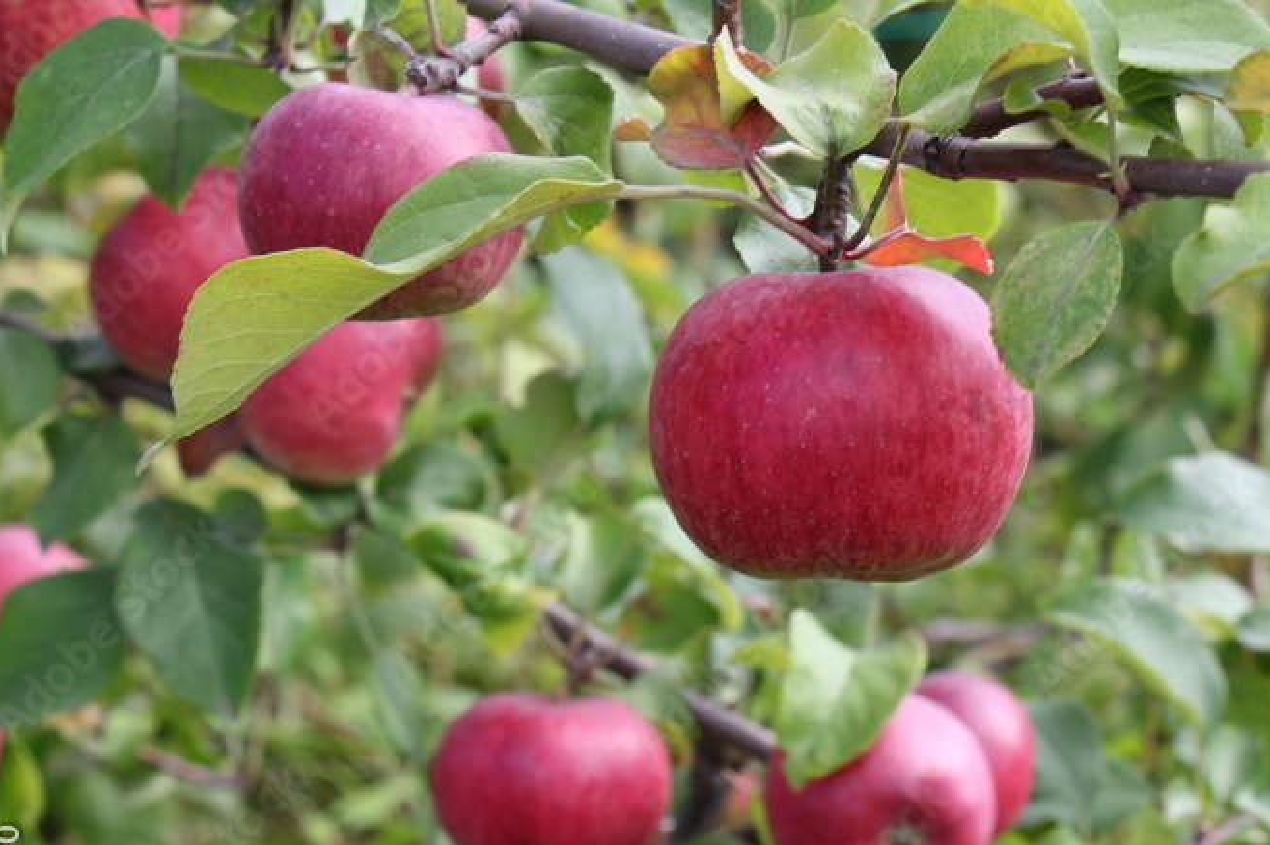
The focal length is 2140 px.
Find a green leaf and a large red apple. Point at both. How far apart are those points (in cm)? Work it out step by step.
Green leaf: pixel (342, 286), depth ~ 38.6 cm
Large red apple: pixel (836, 425), depth ~ 43.4 cm
Gap in the image plane ~ 8.9 cm
Depth gap = 43.4 - 38.6 = 4.8 cm
Straight-line distance = sqrt(gap in the image plane**2 + depth gap**2) = sqrt(8.9**2 + 4.8**2) = 10.1 cm
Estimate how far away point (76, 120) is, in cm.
50.8
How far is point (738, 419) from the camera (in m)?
0.434
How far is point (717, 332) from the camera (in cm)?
43.6
